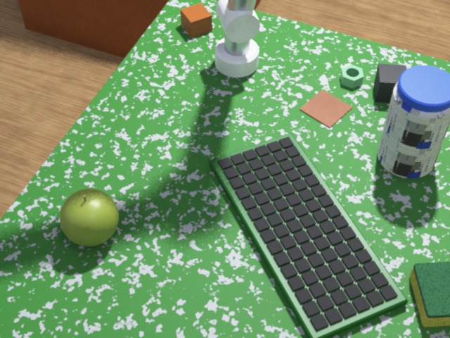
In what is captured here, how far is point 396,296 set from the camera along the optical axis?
84.3cm

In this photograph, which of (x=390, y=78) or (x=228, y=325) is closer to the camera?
(x=228, y=325)

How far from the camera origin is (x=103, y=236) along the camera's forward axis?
34.33 inches

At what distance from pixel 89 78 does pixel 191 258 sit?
1.363 metres

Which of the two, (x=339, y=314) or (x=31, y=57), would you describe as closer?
(x=339, y=314)

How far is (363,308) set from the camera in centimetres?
82.9

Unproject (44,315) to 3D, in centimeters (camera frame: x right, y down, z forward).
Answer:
(-21.6, 17.6, 84.0)

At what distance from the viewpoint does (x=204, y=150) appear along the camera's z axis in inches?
39.78

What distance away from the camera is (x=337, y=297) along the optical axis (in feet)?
2.752

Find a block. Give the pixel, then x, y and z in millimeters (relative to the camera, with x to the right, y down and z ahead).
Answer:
(387, 81), at (241, -130, 1045)

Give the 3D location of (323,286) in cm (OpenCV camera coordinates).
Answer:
(11.9, 14.2, 84.8)

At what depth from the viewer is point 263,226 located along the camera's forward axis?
0.905m

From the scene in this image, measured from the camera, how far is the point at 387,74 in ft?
3.460

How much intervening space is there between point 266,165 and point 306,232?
4.71 inches

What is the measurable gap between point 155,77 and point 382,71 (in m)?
0.351

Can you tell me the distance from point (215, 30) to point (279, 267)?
18.97 inches

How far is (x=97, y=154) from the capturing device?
1004 mm

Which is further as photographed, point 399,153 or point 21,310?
point 399,153
